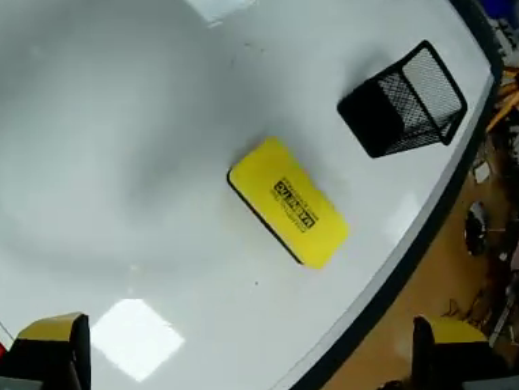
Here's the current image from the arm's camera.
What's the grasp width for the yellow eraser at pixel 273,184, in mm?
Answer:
51 millimetres
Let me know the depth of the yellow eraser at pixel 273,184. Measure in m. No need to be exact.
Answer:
Around 0.22 metres.
